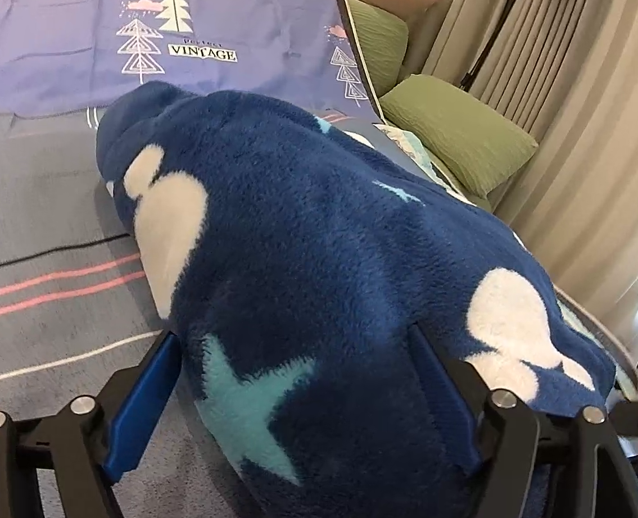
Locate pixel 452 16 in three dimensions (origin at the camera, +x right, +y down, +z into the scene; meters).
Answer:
(0.573, -0.979, 1.084)

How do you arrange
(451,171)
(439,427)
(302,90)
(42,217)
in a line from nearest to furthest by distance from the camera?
(439,427)
(42,217)
(302,90)
(451,171)

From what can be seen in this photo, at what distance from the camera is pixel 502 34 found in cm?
94.2

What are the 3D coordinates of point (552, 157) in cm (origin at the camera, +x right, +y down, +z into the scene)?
(81.0, -33.3, 95.2)

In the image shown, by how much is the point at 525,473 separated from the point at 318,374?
6.7 cm

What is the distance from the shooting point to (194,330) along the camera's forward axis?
0.115 meters

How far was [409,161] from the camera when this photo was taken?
0.644 meters

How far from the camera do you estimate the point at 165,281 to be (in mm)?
129

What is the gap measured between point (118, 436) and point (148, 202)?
110mm

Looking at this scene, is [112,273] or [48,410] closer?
[48,410]

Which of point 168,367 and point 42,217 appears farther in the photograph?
point 42,217

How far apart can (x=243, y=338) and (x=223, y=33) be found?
0.836m

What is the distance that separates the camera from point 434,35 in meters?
1.187

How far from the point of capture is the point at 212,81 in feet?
2.038

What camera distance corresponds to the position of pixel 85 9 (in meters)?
0.471

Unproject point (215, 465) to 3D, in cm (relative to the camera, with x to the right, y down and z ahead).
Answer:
(-4.1, 8.7, 12.1)

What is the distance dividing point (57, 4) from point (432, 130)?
111.0cm

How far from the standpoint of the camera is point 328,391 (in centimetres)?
10.0

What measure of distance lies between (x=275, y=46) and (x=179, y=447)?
0.912 meters

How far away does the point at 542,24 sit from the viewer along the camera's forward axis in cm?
79.7

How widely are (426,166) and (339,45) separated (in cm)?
51.1

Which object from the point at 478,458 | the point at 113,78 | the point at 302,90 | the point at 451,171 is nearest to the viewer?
the point at 478,458

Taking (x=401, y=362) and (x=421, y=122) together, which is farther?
(x=421, y=122)
